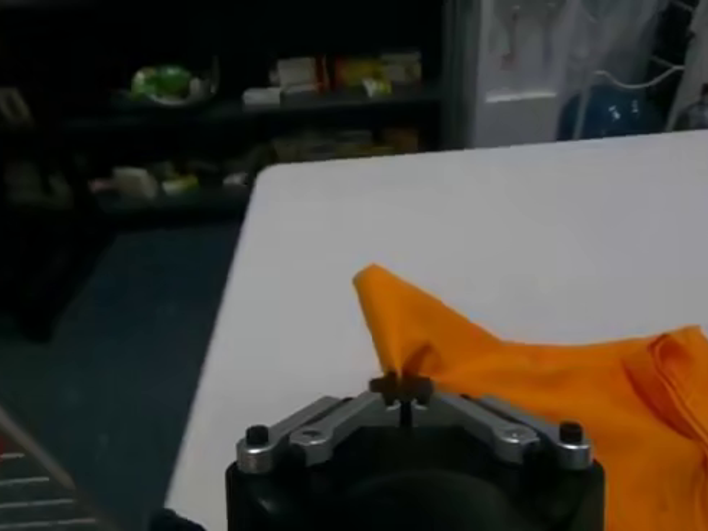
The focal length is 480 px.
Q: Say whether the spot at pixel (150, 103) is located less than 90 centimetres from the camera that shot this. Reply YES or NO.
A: NO
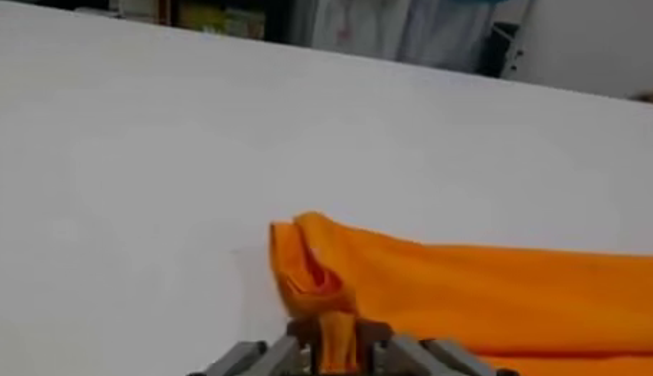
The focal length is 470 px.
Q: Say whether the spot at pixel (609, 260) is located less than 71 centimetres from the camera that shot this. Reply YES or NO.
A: YES
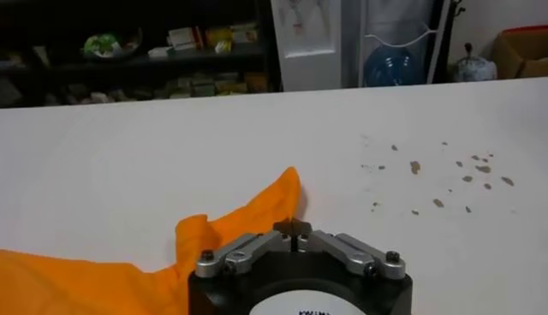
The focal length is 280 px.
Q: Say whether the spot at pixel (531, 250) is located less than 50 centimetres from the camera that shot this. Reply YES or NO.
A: YES
